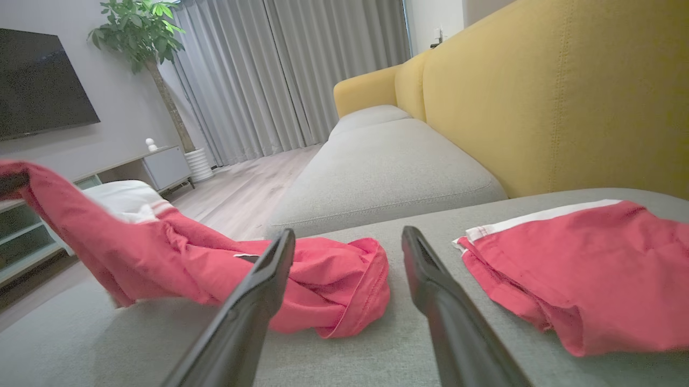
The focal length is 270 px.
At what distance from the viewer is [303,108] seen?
3.470 meters

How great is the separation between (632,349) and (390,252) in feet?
0.693

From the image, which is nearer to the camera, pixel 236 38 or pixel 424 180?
pixel 424 180

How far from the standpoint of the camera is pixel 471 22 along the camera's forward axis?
4.537 feet

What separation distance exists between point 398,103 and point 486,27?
1804mm

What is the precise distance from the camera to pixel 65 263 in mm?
1733

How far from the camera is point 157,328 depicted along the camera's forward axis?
0.954 ft

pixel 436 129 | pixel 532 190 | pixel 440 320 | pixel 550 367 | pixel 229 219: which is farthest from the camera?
pixel 229 219

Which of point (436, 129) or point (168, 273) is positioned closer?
point (168, 273)

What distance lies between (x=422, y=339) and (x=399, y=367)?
0.029m

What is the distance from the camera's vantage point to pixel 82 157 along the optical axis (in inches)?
81.98

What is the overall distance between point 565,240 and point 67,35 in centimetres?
347.5

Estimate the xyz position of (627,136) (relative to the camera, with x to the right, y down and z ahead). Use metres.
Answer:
(0.478, -0.134, 0.425)

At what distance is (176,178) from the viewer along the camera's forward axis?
2.640 metres

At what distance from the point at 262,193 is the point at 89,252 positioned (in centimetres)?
190.7

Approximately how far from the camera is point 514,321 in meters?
0.199

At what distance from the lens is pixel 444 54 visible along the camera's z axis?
99.6cm

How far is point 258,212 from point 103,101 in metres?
2.032

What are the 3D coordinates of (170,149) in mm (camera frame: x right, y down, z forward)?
(-1740, -660, 2612)

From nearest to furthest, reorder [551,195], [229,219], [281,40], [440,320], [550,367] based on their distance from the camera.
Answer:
[440,320]
[550,367]
[551,195]
[229,219]
[281,40]

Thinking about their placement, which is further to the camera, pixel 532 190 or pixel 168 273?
pixel 532 190

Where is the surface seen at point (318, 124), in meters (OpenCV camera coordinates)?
(-0.349, -1.218, 3.547)

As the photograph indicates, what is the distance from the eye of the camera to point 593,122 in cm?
42.8
